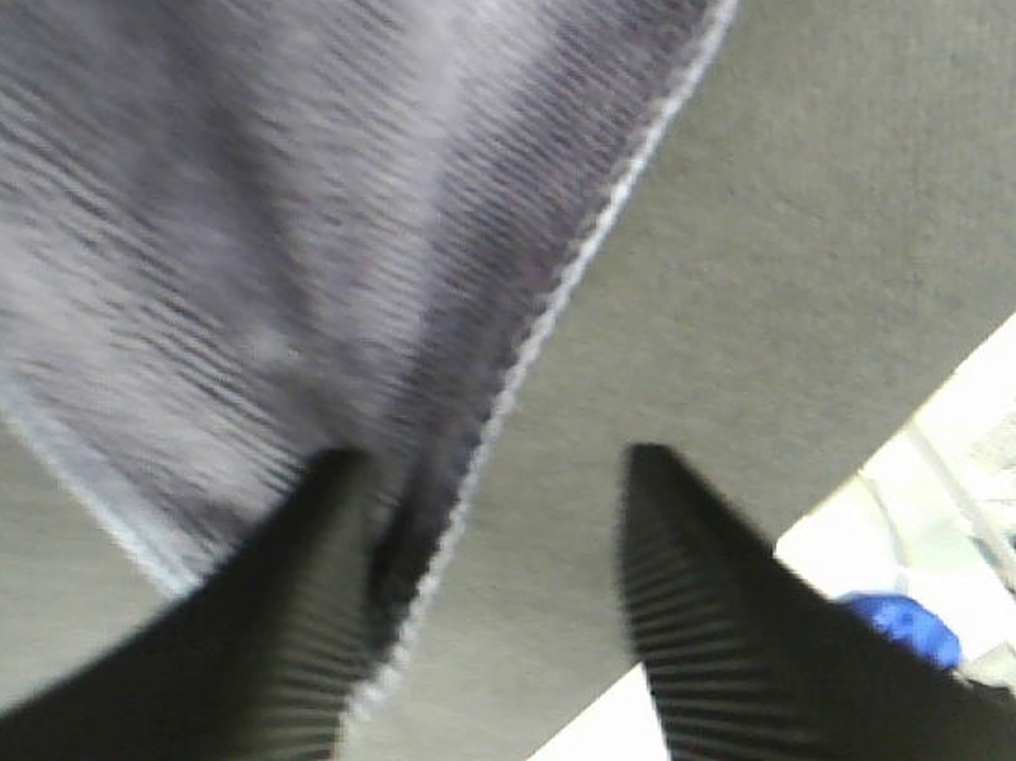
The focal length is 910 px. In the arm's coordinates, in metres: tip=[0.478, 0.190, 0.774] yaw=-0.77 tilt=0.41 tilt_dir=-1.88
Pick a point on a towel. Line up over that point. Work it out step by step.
Towel: pixel (275, 149)
Spot straight below the gripper: (444, 305)
Gap right in the picture ≈ -0.023 m
Gap up in the picture ≈ 0.035 m
Picture right, in the arm's axes = (cos(yaw), sin(yaw)) = (cos(-0.77), sin(-0.77)) = (0.718, -0.696)
Picture up, in the arm's axes = (-sin(yaw), cos(yaw)) = (0.696, 0.718)
Move = gap right × picture right + gap up × picture up = -0.023 × (0.718, -0.696) + 0.035 × (0.696, 0.718) = (0.008, 0.041) m
New position = tip + move = (0.478, 0.190) + (0.008, 0.041) = (0.486, 0.231) m
Length of the move = √(0.008² + 0.041²) = 0.042 m
Lined up already (within 0.02 m)? 0.042 ≥ 0.02, so no
